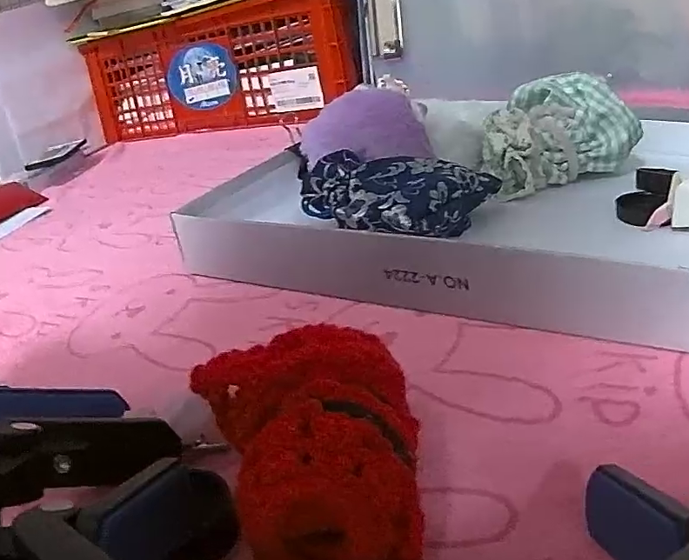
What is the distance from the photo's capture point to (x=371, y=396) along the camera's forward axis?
0.474ft

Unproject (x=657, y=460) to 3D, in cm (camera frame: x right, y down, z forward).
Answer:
(8.9, 5.1, 16.5)

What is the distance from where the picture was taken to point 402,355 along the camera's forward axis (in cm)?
23.9

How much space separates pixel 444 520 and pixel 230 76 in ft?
2.01

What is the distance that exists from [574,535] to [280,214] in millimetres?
269

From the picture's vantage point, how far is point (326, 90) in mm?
633

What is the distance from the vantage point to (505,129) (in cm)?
34.4

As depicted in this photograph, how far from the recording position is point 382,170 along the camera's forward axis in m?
0.33

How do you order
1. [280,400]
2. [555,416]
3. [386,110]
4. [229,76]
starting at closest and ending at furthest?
[280,400] < [555,416] < [386,110] < [229,76]

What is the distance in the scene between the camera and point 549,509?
16.0cm

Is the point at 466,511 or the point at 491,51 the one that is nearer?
the point at 466,511

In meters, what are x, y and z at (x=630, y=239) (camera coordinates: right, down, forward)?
(0.133, -0.020, 0.283)

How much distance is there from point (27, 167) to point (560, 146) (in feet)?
1.89

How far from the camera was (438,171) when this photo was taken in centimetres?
31.9

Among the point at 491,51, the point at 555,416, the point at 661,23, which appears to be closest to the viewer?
the point at 555,416

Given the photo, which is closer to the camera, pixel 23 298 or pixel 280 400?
pixel 280 400

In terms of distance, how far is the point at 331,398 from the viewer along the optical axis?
0.14m

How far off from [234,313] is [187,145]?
424 millimetres

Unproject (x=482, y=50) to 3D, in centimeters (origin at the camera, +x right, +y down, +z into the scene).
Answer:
(12.2, -20.9, 55.2)

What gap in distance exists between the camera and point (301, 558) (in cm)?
12.9

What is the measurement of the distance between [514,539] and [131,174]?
1.798 feet

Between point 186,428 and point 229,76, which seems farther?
point 229,76

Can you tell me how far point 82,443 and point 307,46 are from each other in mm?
541
